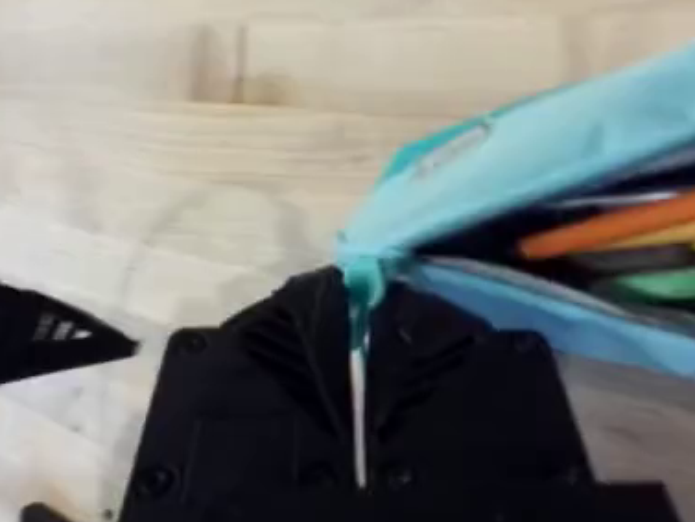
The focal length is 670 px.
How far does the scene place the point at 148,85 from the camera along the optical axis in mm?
427

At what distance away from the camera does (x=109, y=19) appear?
0.450 m

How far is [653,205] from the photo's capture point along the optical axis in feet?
0.733

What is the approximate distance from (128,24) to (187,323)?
0.201m

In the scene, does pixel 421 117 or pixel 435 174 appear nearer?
pixel 435 174

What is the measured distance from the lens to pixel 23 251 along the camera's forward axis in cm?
50.0

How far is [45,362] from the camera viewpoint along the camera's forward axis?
234 millimetres

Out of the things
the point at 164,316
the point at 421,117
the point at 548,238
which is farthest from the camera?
the point at 164,316

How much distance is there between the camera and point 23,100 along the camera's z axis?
1.654ft

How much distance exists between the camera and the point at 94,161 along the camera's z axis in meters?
0.455

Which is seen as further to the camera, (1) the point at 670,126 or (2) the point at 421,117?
(2) the point at 421,117

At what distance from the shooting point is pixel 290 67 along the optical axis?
36.4 cm

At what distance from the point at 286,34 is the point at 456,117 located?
0.116 meters

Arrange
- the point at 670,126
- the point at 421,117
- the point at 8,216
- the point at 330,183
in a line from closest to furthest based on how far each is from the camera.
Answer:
the point at 670,126
the point at 421,117
the point at 330,183
the point at 8,216

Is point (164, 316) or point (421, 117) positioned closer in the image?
point (421, 117)

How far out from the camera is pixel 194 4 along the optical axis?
40.6 centimetres

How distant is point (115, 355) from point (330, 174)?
0.488 ft

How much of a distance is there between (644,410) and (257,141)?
0.237 meters

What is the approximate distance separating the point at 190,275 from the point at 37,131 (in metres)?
0.191

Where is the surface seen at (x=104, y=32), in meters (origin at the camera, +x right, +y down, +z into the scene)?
(-0.164, -0.155, 0.453)

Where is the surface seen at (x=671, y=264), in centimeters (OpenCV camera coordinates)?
(11.0, 0.1, 22.8)

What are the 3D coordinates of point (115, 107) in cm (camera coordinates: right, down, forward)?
(-15.4, -10.2, 44.5)
